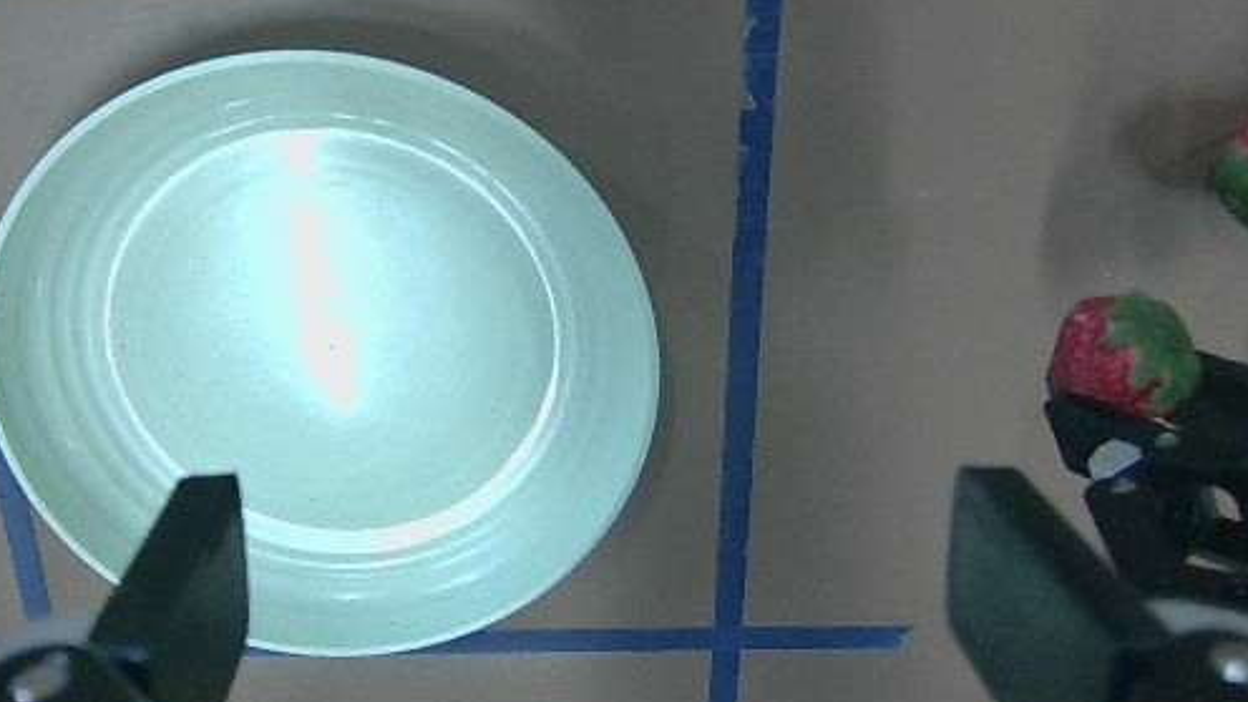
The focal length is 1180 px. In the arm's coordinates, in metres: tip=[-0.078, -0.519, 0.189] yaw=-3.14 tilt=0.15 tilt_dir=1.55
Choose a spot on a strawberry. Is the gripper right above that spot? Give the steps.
Strawberry: at (1125, 353)
Going straight down, the gripper lands at: (565, 119)
Error right in the image ≈ 0.136 m
Error up in the image ≈ -0.043 m
Image right, in the arm's axes = (cos(yaw), sin(yaw)) = (cos(-3.14), sin(-3.14)) = (-1.000, -0.002)
Image up, in the arm's axes = (-sin(yaw), cos(yaw)) = (0.002, -1.000)
Move = error right · image right + error up · image up = 0.136 · (-1.000, -0.002) + (-0.043) · (0.002, -1.000) = (-0.136, 0.043) m
Target = tip + move = (-0.078, -0.519) + (-0.136, 0.043) = (-0.214, -0.476) m
Length of the move = √((-0.136)² + 0.043²) = 0.143 m
Lined up (within 0.02 m)? 0.143 ≥ 0.02, so no
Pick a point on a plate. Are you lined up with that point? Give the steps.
Plate: at (315, 278)
Going straight down, the gripper lands at: (565, 119)
Error right in the image ≈ -0.074 m
Error up in the image ≈ -0.046 m
Image right, in the arm's axes = (cos(yaw), sin(yaw)) = (cos(-3.14), sin(-3.14)) = (-1.000, -0.002)
Image up, in the arm's axes = (-sin(yaw), cos(yaw)) = (0.002, -1.000)
Move = error right · image right + error up · image up = -0.074 · (-1.000, -0.002) + (-0.046) · (0.002, -1.000) = (0.074, 0.046) m
Target = tip + move = (-0.078, -0.519) + (0.074, 0.046) = (-0.004, -0.473) m
Length of the move = √(0.074² + 0.046²) = 0.087 m
Lined up (within 0.02 m)? 0.087 ≥ 0.02, so no
